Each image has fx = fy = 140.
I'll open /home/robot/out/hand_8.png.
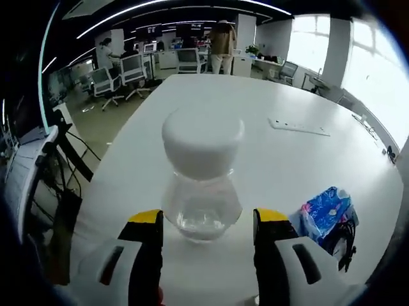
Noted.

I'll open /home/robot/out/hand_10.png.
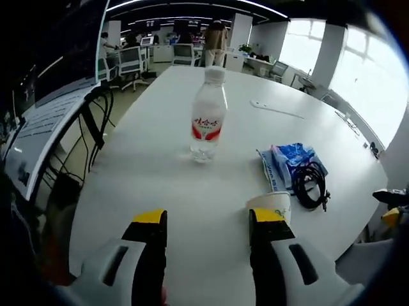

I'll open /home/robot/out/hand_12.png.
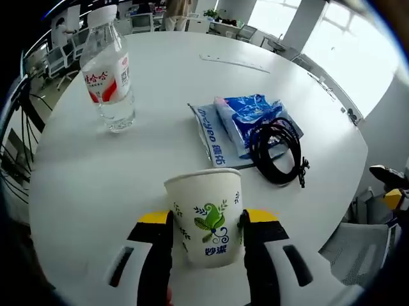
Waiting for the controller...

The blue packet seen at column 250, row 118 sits 18.8cm from the camera.
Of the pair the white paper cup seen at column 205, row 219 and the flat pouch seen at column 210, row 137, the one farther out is the flat pouch.
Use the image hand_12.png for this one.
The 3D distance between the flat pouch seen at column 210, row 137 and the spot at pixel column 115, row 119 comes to 13.4cm.
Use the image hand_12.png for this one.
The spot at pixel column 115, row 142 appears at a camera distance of 16.0cm.
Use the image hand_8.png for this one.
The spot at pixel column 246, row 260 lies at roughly 13.6cm from the camera.
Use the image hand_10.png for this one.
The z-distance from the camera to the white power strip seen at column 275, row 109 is 50.5cm.
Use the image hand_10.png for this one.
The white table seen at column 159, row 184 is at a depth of 22.1cm.
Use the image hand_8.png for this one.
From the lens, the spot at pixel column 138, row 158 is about 26.2cm away.
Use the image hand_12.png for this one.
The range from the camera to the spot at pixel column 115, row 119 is 14.5cm.
